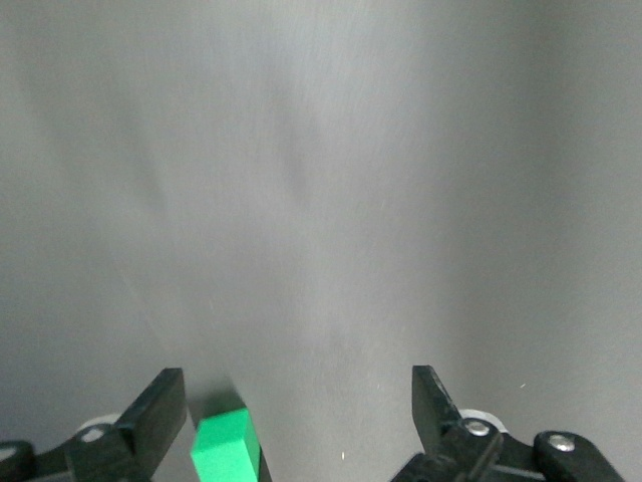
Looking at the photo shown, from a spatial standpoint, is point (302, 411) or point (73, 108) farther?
point (302, 411)

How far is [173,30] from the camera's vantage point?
0.772 feet

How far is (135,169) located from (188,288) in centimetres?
8.5

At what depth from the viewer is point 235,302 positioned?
27.0cm

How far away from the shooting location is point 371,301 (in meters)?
0.279

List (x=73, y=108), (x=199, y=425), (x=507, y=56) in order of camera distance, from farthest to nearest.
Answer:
(x=199, y=425) → (x=507, y=56) → (x=73, y=108)

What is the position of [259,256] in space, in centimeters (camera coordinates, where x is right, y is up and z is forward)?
(-4.4, -0.8, 26.6)

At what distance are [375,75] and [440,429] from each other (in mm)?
214

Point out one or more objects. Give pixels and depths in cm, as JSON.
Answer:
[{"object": "green cube", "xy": [223, 451], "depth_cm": 25.4}]

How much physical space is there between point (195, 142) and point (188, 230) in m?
0.057

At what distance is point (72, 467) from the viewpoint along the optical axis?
0.304 ft

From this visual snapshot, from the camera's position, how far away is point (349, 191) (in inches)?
10.37

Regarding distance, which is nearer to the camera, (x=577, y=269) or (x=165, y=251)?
(x=165, y=251)

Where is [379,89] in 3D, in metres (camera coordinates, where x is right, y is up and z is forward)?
(0.036, 0.101, 0.253)

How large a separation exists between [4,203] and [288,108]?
189 mm

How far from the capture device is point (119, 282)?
0.260 meters

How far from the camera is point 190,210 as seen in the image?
0.255 meters

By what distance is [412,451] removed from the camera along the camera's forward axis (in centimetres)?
30.3
